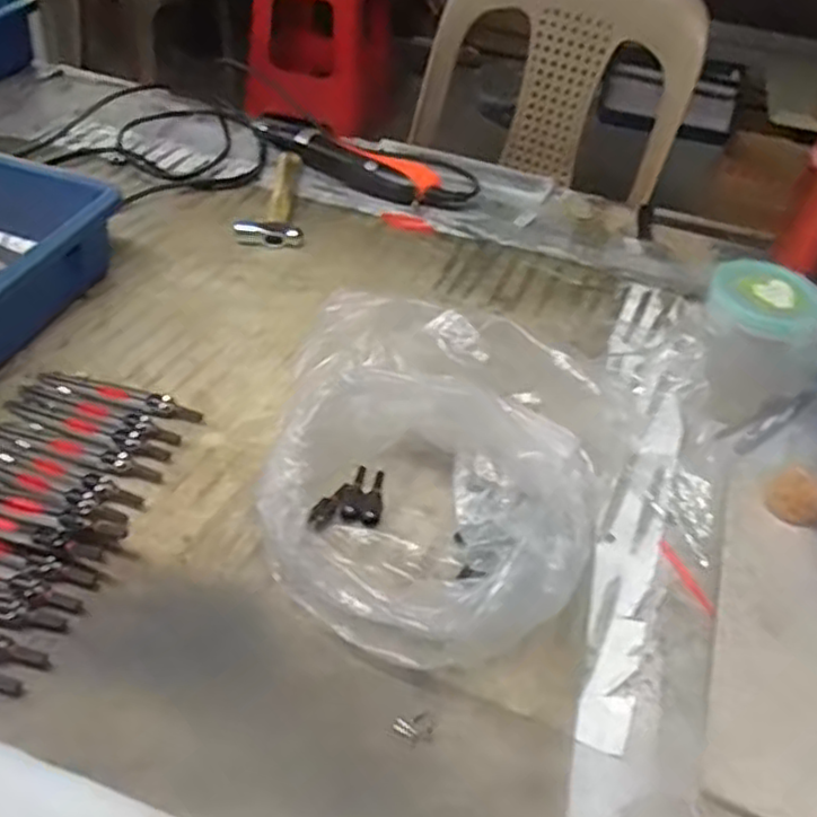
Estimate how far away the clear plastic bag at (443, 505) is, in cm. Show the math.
Opposite edges: (495, 316), (381, 659)
Actual size ≈ 22.3 cm
Size in the image = sqrt((495 - 381)^2 + (659 - 316)^2) = 361 px
Focal length ≈ 780 px
Distance = focal length * actual size / size in the image = 780 * 22.3 / 361 = 48.2 cm
